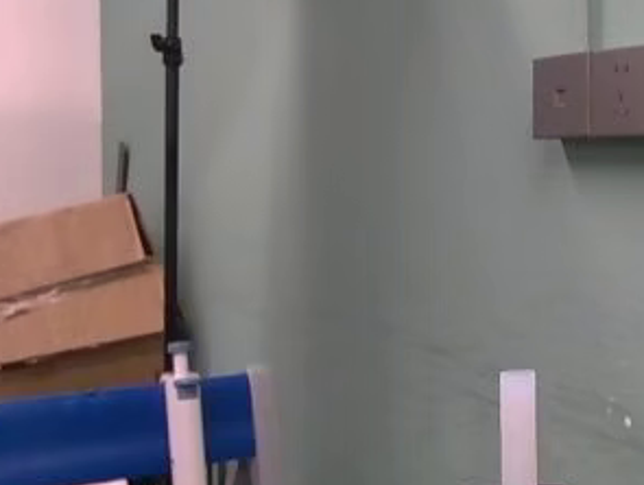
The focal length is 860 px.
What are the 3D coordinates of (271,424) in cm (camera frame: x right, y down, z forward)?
(-4.0, 15.5, 75.4)

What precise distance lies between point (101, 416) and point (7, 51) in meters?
2.08

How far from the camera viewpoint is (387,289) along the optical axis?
1255 mm

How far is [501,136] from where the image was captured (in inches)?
39.49

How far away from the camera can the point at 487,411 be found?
41.36 inches

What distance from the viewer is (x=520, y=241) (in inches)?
38.68

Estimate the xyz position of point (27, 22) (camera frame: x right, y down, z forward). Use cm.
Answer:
(-81.5, -62.0, 254.9)

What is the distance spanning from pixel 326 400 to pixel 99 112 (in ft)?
4.98

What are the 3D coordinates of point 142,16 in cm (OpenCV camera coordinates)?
(-45.0, -58.2, 228.2)

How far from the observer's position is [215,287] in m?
1.88

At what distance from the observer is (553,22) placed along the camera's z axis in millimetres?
913

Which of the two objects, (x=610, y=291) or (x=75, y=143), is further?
(x=75, y=143)

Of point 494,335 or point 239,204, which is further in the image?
point 239,204

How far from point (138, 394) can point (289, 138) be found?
0.87 metres

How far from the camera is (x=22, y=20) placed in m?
2.54

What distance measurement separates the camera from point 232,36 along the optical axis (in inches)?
68.54

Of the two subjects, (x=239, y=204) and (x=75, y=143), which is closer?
(x=239, y=204)

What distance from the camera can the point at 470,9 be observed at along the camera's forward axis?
1044 millimetres

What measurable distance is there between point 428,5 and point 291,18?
42.7 centimetres

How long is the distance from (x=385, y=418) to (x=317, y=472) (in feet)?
0.85

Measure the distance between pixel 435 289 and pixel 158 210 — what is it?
4.029 ft

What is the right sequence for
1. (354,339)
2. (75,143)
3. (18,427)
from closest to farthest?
(18,427), (354,339), (75,143)

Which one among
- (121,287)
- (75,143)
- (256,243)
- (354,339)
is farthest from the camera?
(75,143)
